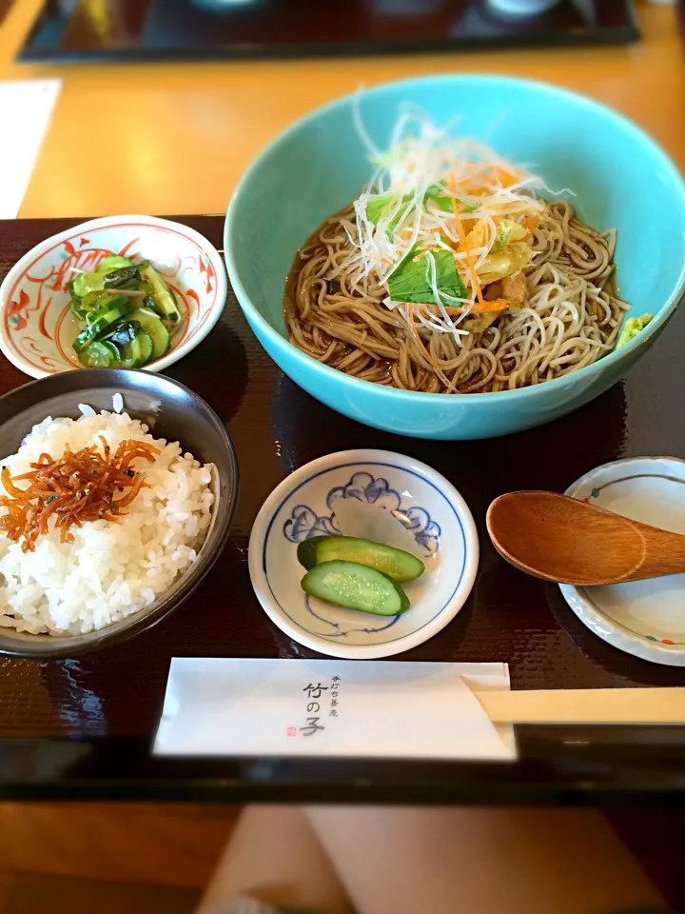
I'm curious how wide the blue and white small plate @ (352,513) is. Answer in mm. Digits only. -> 95
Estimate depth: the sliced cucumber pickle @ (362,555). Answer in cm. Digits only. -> 38.6
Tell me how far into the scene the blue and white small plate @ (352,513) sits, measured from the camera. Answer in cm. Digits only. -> 40.8
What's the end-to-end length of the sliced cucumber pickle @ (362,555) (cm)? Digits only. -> 5.3
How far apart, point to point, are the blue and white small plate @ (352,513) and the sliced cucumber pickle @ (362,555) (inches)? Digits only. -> 1.1
